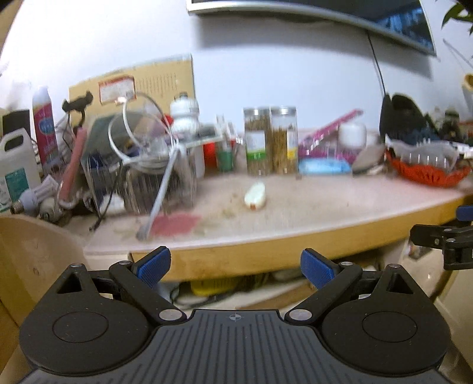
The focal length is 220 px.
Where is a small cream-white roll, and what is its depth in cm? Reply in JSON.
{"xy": [255, 196], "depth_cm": 31.8}
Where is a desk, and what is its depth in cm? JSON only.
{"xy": [217, 258], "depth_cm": 26.1}
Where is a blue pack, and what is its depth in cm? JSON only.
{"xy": [323, 166], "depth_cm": 46.6}
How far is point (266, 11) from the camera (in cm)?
42.8
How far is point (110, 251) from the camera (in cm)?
24.3
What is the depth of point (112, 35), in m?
0.46
